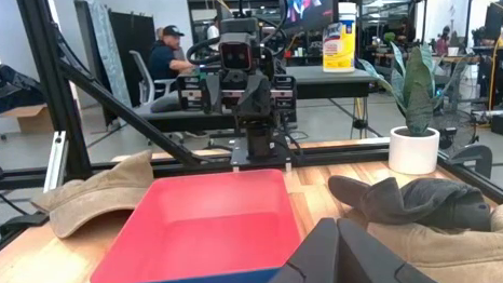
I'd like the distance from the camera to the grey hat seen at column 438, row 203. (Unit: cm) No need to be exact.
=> 38 cm
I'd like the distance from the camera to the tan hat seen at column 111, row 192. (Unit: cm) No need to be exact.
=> 53 cm
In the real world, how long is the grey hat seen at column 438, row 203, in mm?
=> 201 mm
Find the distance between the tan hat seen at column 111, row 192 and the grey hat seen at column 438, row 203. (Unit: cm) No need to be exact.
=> 47 cm
